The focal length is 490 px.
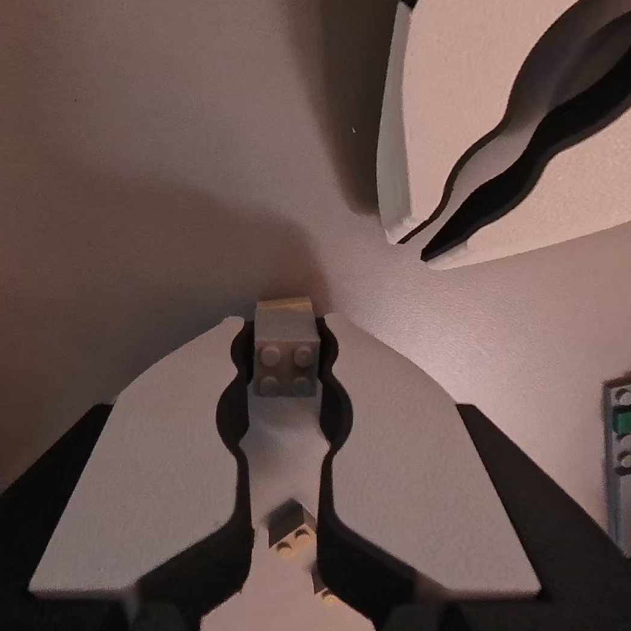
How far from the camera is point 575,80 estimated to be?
145 mm

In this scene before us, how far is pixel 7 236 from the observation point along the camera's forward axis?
0.448ft

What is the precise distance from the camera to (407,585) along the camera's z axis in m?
0.063

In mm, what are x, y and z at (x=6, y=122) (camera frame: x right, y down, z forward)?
(-84, -51, 130)

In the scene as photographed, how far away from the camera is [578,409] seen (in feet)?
0.561

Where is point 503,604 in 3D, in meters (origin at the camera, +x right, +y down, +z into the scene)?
(0.024, 0.037, 0.061)

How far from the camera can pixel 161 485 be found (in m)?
0.074

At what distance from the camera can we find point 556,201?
10.3cm

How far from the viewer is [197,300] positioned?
0.147 meters

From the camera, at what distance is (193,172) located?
0.455 feet

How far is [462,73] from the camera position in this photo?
0.093 m
